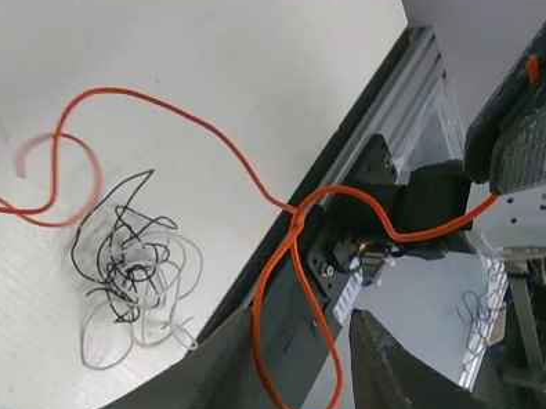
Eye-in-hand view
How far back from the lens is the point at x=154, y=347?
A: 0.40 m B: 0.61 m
A
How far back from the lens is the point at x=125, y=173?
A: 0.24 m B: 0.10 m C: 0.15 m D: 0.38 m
D
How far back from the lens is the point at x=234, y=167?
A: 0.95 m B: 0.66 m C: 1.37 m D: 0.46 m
D
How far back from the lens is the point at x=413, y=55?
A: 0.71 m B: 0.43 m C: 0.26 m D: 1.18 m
A
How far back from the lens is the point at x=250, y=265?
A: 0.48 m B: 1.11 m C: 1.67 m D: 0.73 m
A
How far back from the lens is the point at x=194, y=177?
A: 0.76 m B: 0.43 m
B
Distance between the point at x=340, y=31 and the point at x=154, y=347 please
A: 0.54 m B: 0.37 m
B
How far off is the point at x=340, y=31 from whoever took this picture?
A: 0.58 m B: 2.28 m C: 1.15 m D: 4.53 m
A
